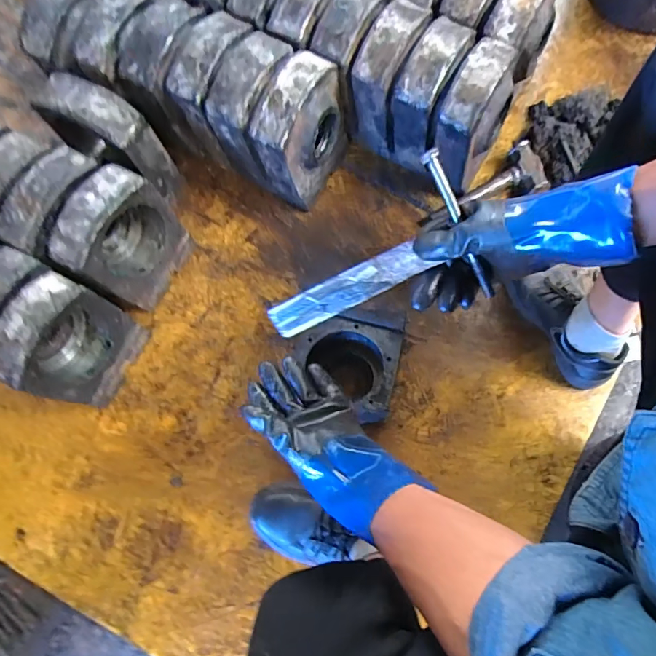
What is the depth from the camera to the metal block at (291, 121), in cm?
73.7
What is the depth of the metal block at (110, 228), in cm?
70.0
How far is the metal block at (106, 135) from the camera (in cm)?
72.8
